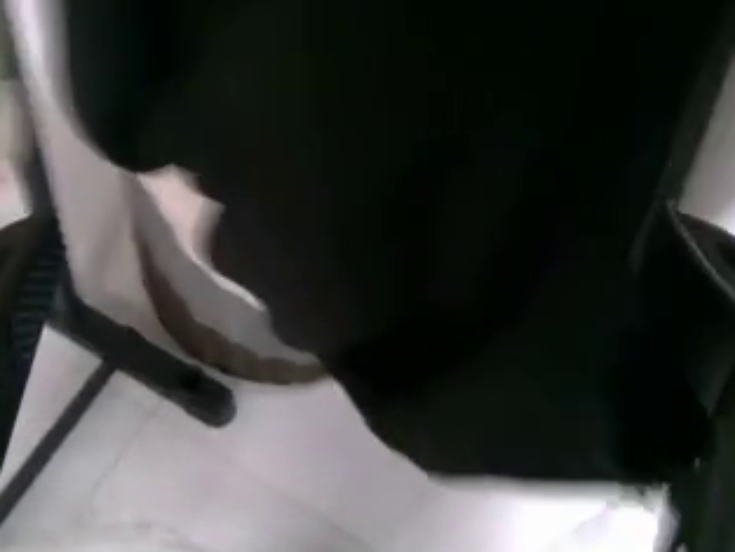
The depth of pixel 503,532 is eighty-two centimetres.
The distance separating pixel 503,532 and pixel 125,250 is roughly fifty-two centimetres.
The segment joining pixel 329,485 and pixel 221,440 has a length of twelve centimetres.
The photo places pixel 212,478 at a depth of seventy-six centimetres.
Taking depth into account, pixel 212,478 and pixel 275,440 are eight centimetres apart.
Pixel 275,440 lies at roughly seventy-nine centimetres from the camera.
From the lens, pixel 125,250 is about eighty-five centimetres away.
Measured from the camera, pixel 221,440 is seventy-eight centimetres away.
